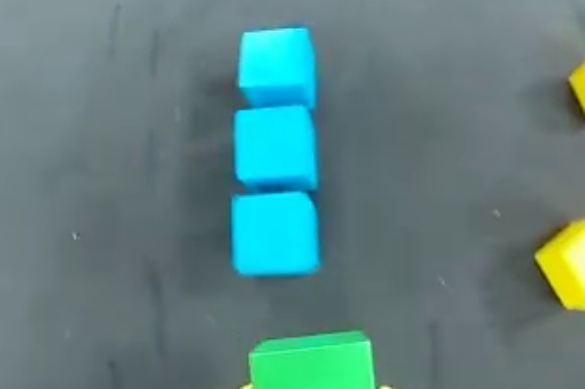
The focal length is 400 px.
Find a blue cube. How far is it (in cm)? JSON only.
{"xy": [272, 222], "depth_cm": 15.4}
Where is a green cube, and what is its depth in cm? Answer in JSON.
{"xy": [314, 382], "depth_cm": 9.5}
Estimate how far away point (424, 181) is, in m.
0.181
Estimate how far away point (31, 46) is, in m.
0.215
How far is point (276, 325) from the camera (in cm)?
18.0
